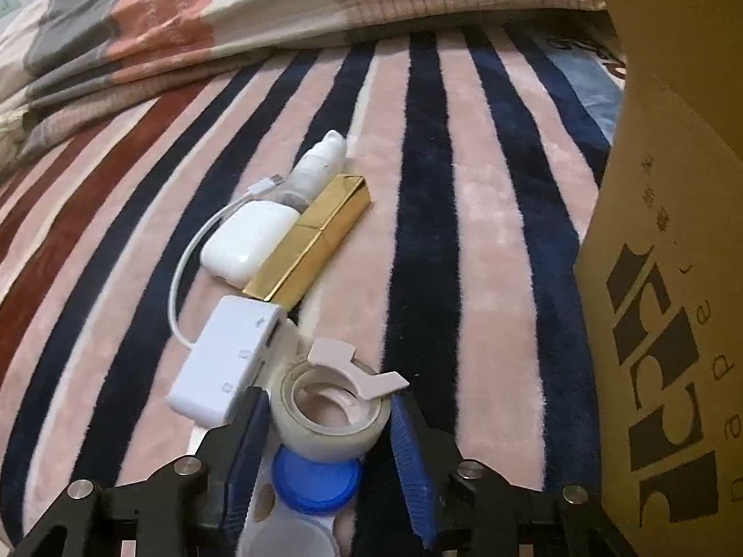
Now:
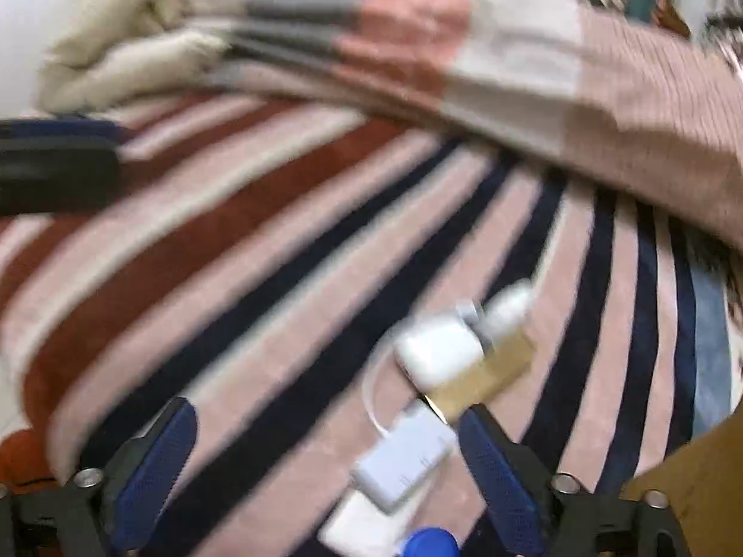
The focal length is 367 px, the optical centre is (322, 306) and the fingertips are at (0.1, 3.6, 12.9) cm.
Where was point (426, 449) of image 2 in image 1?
[245, 340]
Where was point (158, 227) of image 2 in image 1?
[8, 289]
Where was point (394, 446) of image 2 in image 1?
[201, 353]
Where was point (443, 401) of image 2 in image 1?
[261, 282]
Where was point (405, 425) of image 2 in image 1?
[213, 325]
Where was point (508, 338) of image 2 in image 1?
[324, 186]
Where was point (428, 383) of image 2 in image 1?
[242, 274]
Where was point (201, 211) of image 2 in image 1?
[33, 254]
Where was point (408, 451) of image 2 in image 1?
[222, 352]
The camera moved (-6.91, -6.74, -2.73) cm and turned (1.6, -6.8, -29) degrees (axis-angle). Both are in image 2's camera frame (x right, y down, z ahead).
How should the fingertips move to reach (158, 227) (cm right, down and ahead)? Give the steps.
Same point in image 1: (8, 289)
Lens distortion: too large to triangulate
Depth ≈ 30.2 cm
Right of the camera ≈ -14.8 cm
Down from the camera ≈ -7.1 cm
From the fingertips = (right, down, depth) - fingertips = (-14.8, -7.1, 30.2) - (0.1, 3.6, 12.9) = (-14.9, -10.7, 17.3) cm
Between the fingers? no
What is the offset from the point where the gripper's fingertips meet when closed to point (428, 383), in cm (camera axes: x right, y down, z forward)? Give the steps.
Same point in image 1: (242, 274)
Lens distortion: small
Corrected for the turn = (242, 274) rotated by (-1.6, 6.8, 29) degrees = (307, 261)
Parallax in y = 261 - 383 = -122 px
Pixels from centre = 261 - 306 = -45 px
Depth = (focal length × move down - pixels from centre × move ahead) / parallax = (367 × (-6.74) - (-45) × (-2.73)) / (-122) = (-2473.58 - 122.85) / (-122) = -2596.43 / (-122) = 21.3 cm
Right of the camera ≈ 6.4 cm
Down from the camera ≈ 4.6 cm
From the fingertips = (right, down, depth) - fingertips = (6.4, 4.6, 21.3) - (0.1, 3.6, 12.9) = (6.3, 1.0, 8.4) cm
Between the fingers? no
